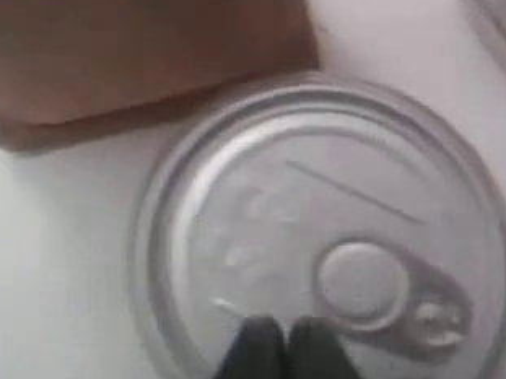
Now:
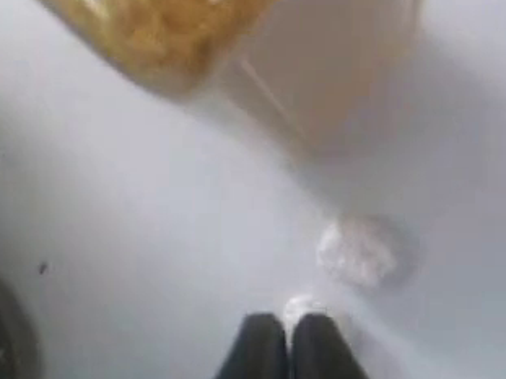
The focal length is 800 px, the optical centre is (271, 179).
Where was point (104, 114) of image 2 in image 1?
[437, 85]
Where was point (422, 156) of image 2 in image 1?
out of view
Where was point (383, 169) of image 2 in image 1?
out of view
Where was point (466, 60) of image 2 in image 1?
out of view
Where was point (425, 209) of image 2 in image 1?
out of view
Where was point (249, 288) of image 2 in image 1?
out of view
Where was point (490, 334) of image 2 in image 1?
out of view
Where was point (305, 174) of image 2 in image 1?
out of view
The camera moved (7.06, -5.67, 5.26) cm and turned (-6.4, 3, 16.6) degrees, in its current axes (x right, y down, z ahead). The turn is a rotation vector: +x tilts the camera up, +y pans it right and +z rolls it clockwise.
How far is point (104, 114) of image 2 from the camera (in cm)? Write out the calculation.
In image 1: (437, 85)
Lens distortion: small
Corrected for the turn = (437, 85) rotated by (6.4, -3, -16.6) degrees = (350, -43)
Shift in x = 350 − 104 = 246 px
Pixels from centre = 350 − 271 = 79 px
Depth = (focal length × move right − pixels from centre × move ahead) / shift = (800 × 7.06 − 79 × 5.26) / 246 = (5648 − 415.54) / 246 = 5232.46 / 246 = 21.3 cm
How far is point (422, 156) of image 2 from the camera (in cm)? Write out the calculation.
In image 1: out of view, so can't triangulate
Depth by eye ≈ 20.3 cm
